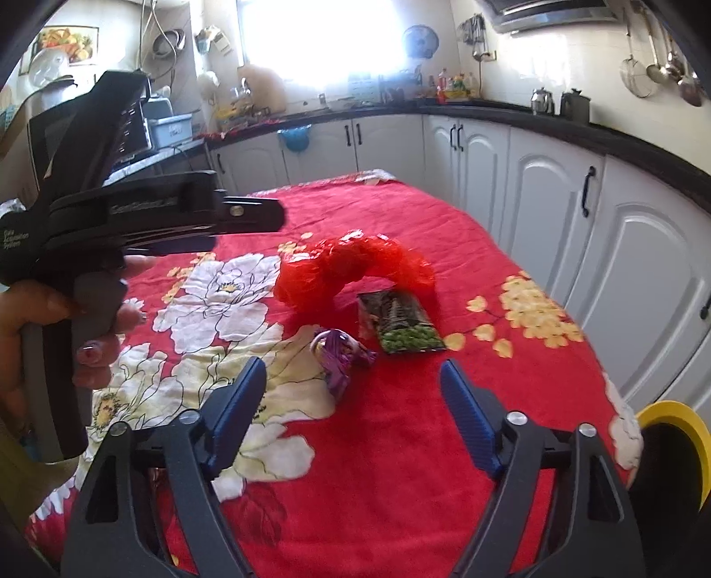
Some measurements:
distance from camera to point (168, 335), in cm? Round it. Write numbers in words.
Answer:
Twenty-three centimetres
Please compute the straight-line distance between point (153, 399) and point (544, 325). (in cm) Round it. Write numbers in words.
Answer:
Thirty-three centimetres
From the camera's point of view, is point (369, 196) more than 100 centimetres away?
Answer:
No
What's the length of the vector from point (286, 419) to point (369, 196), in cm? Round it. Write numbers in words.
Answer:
Forty centimetres
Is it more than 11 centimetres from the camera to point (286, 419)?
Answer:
Yes
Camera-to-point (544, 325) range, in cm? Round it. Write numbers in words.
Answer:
Eighteen centimetres
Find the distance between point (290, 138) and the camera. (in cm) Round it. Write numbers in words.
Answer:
One hundred twenty-seven centimetres
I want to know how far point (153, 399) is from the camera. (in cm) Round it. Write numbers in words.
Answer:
Seventeen centimetres
